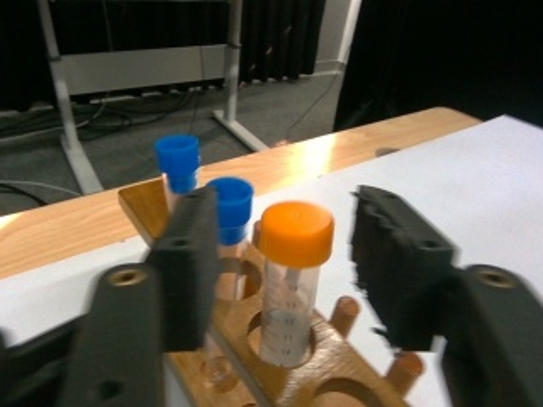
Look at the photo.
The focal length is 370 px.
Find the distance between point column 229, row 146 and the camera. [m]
I'd estimate 1.713 m.
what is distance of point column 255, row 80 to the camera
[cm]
The depth is 240.9 cm.
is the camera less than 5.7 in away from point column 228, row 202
Yes.
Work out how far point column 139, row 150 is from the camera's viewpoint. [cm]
Looks like 160.6 cm.
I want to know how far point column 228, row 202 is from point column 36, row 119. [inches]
They're about 79.2 in apart.
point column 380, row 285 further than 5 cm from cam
Yes.
